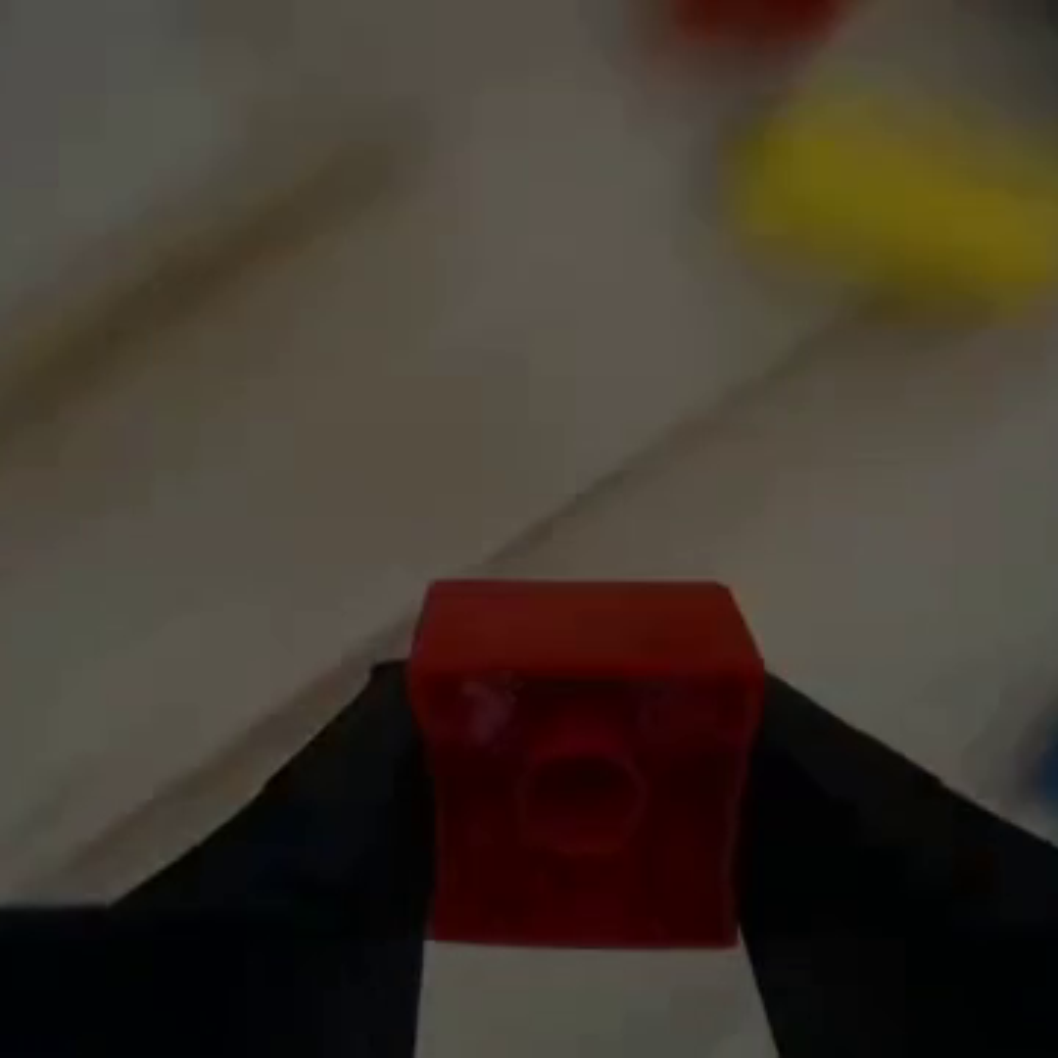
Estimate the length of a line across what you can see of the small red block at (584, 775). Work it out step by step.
Real size: about 3.6 cm
Endpoints: (582, 948), (587, 583)
Apparent size = sqrt((587 - 582)^2 + (948 - 583)^2) = 365 px
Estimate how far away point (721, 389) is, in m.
0.208
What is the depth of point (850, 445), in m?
0.218
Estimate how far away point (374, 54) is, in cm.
17.8
